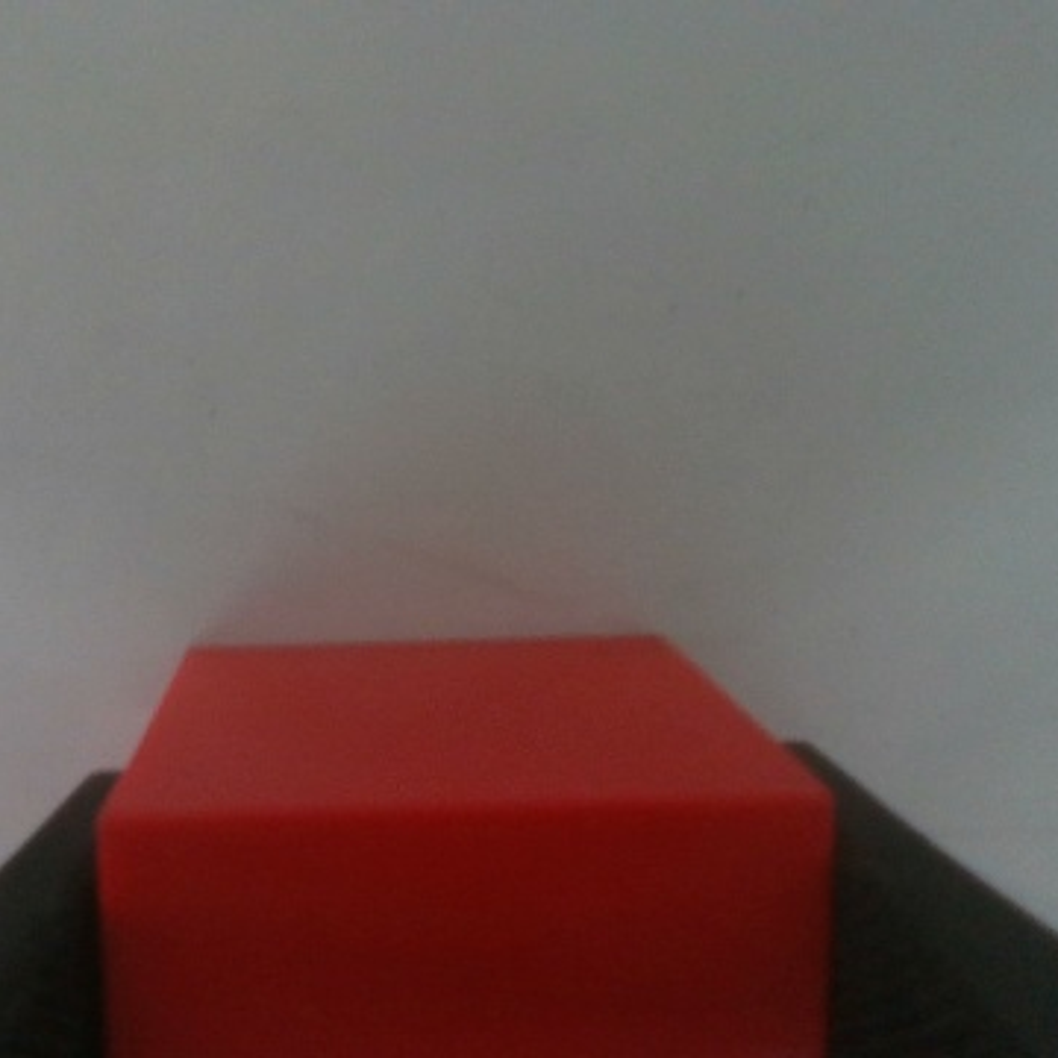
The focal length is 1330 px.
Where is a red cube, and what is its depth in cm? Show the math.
Position in the image: (468, 847)
Edges: (101, 847), (830, 847)
Size in pixels = 830 − 101 = 729 px
Actual size ≈ 5.3 cm
Depth = focal length × actual size / size in pixels = 1330 × 5.3 / 729 = 9.7 cm
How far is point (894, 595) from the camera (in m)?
0.142
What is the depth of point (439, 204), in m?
0.133
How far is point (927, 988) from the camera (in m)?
0.082
